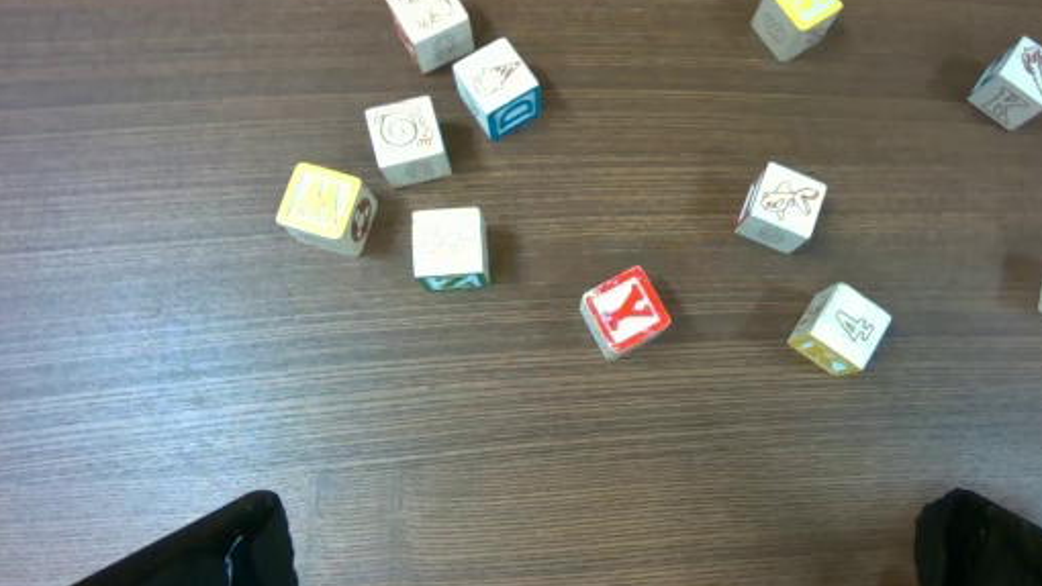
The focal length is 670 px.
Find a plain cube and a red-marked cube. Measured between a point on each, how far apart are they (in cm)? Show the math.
Plain cube: pixel (436, 33), depth ≈ 31.4 cm
Red-marked cube: pixel (622, 307), depth ≈ 29.1 cm
Offset across the image ≈ 15.7 cm
Depth offset = 31.4 - 29.1 = 2.3 cm
Total distance = sqrt(offset across the image^2 + depth offset^2) = sqrt(15.7^2 + 2.3^2) = 15.9 cm
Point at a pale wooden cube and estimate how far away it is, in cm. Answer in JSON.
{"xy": [325, 207], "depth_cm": 28.9}
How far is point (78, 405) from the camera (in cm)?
29.0
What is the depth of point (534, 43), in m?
0.350
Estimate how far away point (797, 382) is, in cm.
32.2
